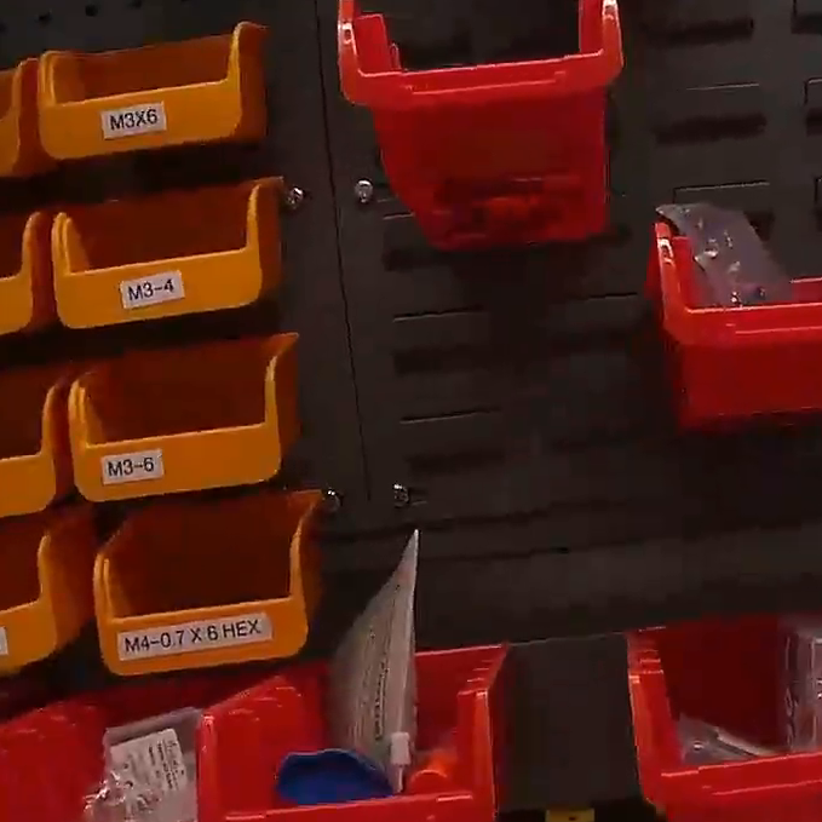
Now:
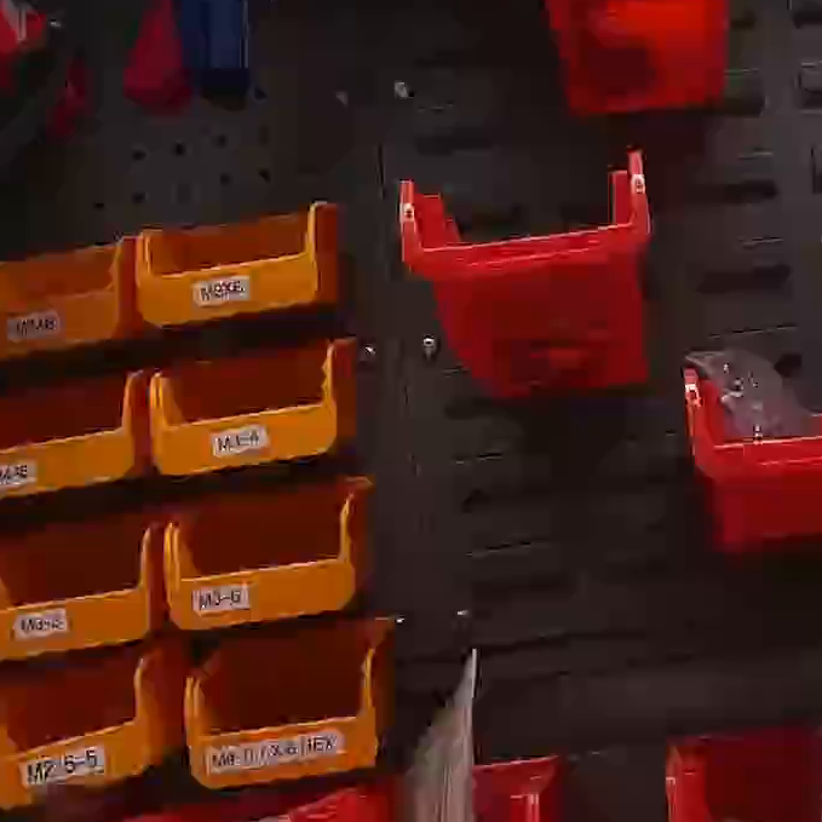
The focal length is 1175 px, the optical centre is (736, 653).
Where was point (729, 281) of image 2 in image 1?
[694, 129]
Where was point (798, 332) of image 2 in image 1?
[770, 188]
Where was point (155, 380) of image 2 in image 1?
[58, 221]
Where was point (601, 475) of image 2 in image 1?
[553, 339]
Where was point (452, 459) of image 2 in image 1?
[388, 316]
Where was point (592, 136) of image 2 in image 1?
out of view
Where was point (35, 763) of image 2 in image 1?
out of view
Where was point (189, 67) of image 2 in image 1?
out of view
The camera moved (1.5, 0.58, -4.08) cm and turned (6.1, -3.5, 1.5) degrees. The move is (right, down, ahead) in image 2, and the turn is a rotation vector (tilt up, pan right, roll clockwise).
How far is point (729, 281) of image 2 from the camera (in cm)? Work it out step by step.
Match in image 1: (694, 129)
Lens distortion: too large to triangulate
Depth ~ 64.6 cm
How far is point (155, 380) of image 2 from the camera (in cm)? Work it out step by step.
Match in image 1: (58, 221)
Lens distortion: too large to triangulate
Depth ~ 56.2 cm
